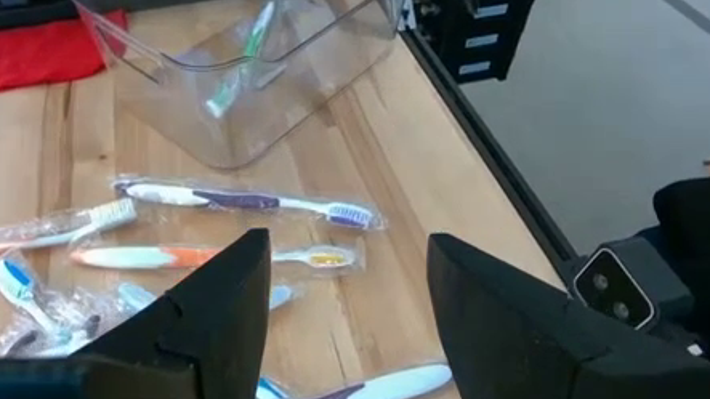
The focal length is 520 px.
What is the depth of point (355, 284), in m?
0.328
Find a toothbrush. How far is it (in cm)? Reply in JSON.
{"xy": [346, 213], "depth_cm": 35.6}
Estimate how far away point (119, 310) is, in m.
0.312
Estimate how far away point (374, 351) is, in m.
0.298
